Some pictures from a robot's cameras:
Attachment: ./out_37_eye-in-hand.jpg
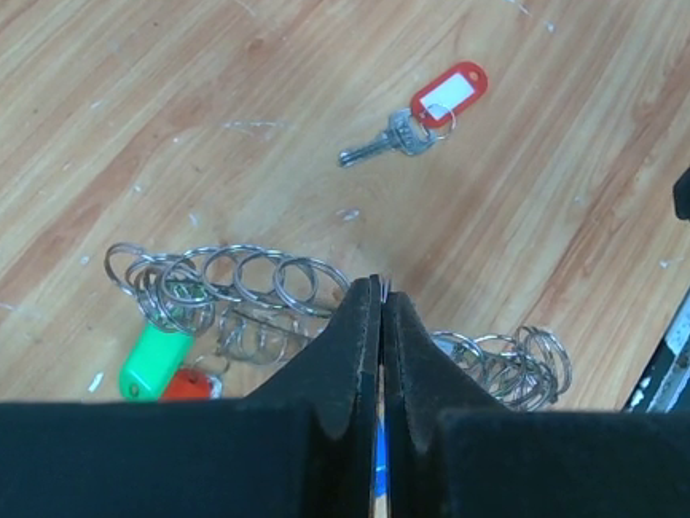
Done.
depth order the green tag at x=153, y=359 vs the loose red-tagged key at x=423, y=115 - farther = The loose red-tagged key.
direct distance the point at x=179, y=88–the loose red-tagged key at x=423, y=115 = 4.8 inches.
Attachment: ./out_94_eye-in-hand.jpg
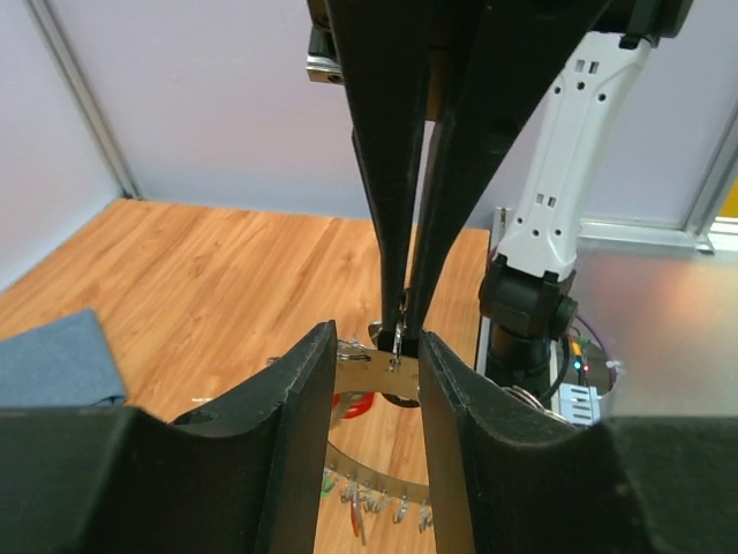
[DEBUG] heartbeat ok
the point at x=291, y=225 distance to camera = 29.9 inches.
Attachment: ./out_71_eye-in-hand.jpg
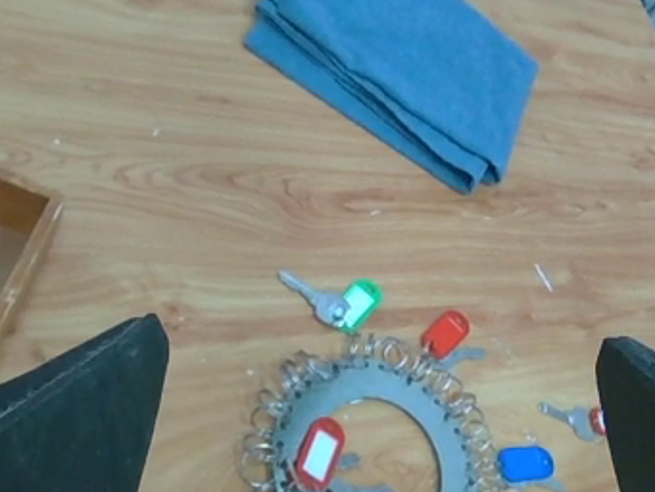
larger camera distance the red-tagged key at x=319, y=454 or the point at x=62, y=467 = The red-tagged key at x=319, y=454.
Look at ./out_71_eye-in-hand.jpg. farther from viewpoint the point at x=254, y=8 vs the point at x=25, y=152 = The point at x=254, y=8.
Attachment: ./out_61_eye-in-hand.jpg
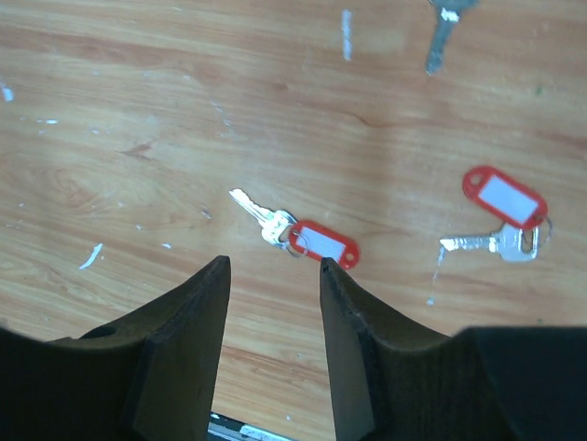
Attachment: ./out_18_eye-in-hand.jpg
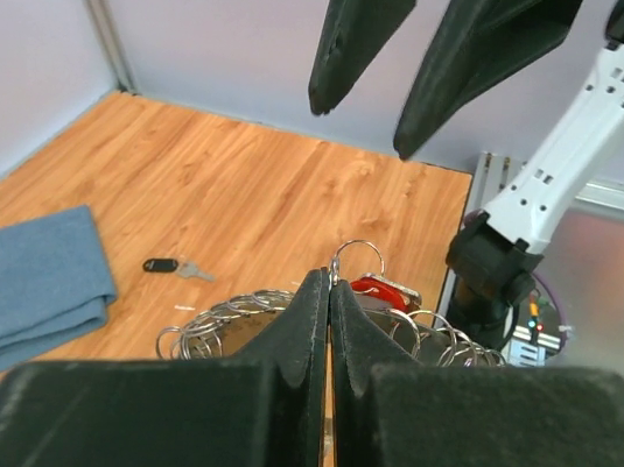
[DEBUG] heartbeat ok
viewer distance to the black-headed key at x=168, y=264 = 24.4 inches.
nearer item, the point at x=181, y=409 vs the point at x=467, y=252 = The point at x=181, y=409.
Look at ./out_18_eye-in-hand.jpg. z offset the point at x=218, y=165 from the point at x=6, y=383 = 28.3 inches.
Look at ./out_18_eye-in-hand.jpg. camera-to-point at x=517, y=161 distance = 29.3 inches.
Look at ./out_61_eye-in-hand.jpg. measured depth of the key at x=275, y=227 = 9.7 inches.
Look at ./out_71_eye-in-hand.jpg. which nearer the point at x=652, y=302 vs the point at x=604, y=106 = The point at x=652, y=302.
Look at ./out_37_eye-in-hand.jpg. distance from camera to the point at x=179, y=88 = 12.0 inches.
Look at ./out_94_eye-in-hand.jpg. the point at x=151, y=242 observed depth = 29.6 inches.
